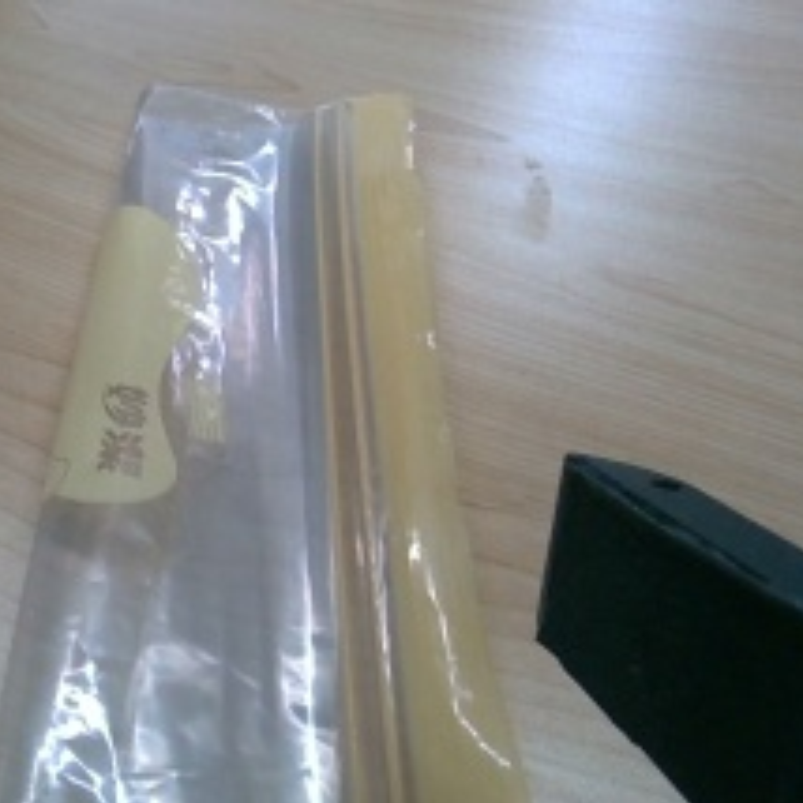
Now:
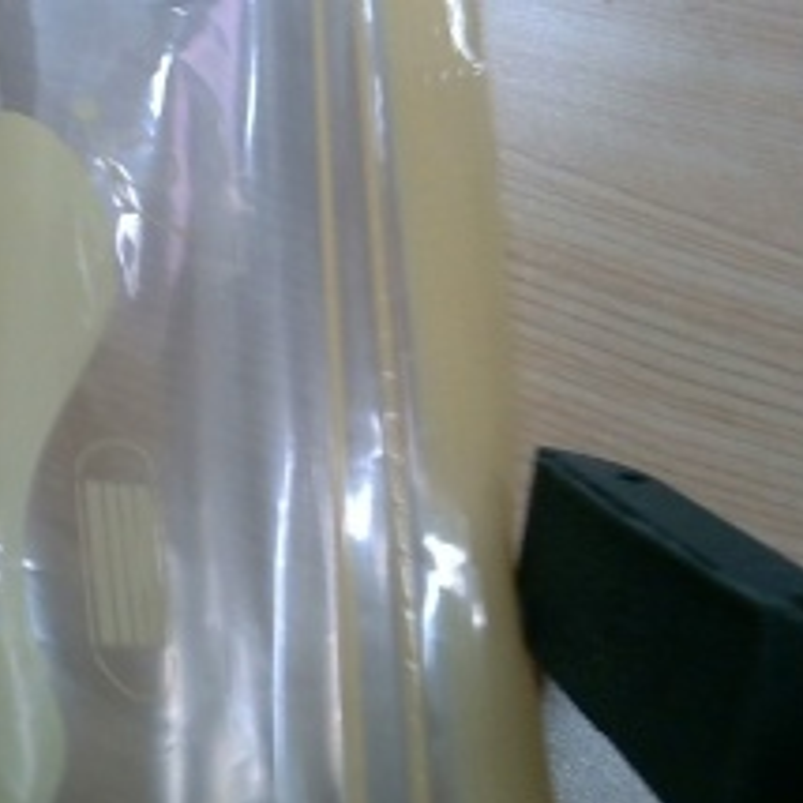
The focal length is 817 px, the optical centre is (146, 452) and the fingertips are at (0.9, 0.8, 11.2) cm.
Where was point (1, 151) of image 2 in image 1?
[122, 220]
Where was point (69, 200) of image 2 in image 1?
[159, 245]
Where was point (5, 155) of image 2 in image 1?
[124, 222]
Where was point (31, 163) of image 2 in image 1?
[139, 226]
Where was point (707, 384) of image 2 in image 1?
[552, 366]
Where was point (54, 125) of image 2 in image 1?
[160, 213]
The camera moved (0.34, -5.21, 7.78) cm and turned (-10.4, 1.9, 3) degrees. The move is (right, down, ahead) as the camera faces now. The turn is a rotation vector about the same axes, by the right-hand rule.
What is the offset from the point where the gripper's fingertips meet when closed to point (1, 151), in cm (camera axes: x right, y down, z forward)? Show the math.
Match in image 1: (122, 220)
Lens distortion: small
Without the rotation = (122, 220) rotated by (10.4, -1.9, -3) degrees = (75, 51)
Disparity in y = 51 − 151 = -100 px
Pixels from centre = 51 − 452 = -401 px
Depth = (focal length × move down − pixels from centre × move ahead) / disparity = (817 × (-5.21) − (-401) × 7.78) / (-100) = (-4256.57 − (-3119.78)) / (-100) = -1136.79 / (-100) = 11.4 cm
Right of the camera = (x − centre x) × depth / focal length = (1 − 146) × 11.4 / 817 = -2.0 cm
Down from the camera = (y − centre y) × depth / focal length = (151 − 452) × 11.4 / 817 = -4.2 cm
From the fingertips = (right, down, depth) − fingertips = (-2.0, -4.2, 11.4) − (0.9, 0.8, 11.2) = (-2.9, -5.0, 0.2) cm
Between the fingers? no
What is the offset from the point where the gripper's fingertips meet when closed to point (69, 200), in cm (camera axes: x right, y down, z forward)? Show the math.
Match in image 1: (159, 245)
Lens distortion: small
Without the rotation = (159, 245) rotated by (10.4, -1.9, -3) degrees = (116, 78)
Disparity in y = 78 − 200 = -122 px
Pixels from centre = 78 − 452 = -374 px
Depth = (focal length × move down − pixels from centre × move ahead) / disparity = (817 × (-5.21) − (-374) × 7.78) / (-122) = (-4256.57 − (-2909.72)) / (-122) = -1346.85 / (-122) = 11.0 cm
Right of the camera = (x − centre x) × depth / focal length = (69 − 146) × 11.0 / 817 = -1.0 cm
Down from the camera = (y − centre y) × depth / focal length = (200 − 452) × 11.0 / 817 = -3.4 cm
From the fingertips = (right, down, depth) − fingertips = (-1.0, -3.4, 11.0) − (0.9, 0.8, 11.2) = (-1.9, -4.2, -0.2) cm
Between the fingers? no
